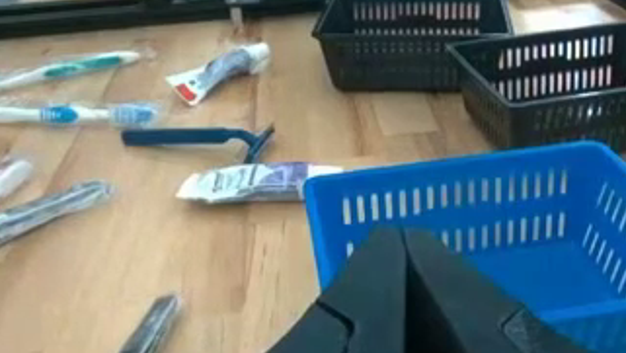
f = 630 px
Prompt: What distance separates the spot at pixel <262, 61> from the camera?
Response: 58.4 centimeters

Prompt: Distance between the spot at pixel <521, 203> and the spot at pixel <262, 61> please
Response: 33.0 centimeters

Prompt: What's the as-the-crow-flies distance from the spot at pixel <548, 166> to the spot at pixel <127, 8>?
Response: 55.0 centimeters

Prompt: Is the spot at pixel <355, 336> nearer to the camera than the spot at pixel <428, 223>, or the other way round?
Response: The spot at pixel <355, 336>

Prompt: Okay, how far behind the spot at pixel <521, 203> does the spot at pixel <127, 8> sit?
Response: 39.8 centimeters

